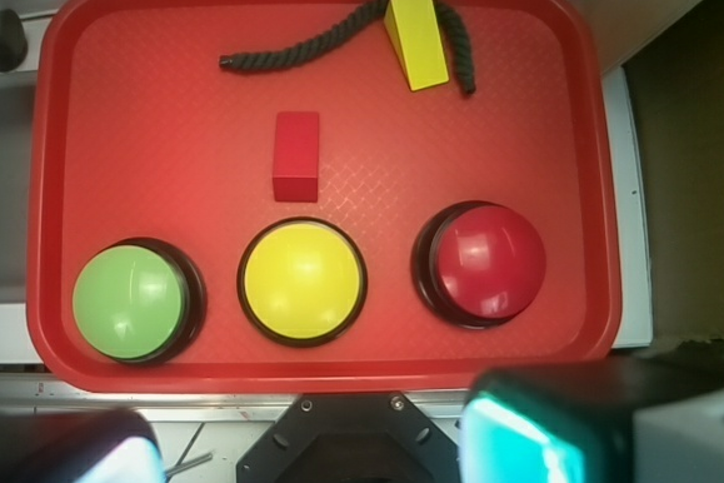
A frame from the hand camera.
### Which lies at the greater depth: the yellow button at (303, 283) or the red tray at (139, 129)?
red tray

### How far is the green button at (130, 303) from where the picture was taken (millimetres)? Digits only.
251

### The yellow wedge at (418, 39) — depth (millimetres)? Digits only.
282

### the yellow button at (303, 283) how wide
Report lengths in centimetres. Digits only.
7.8

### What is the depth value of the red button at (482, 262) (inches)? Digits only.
10.0

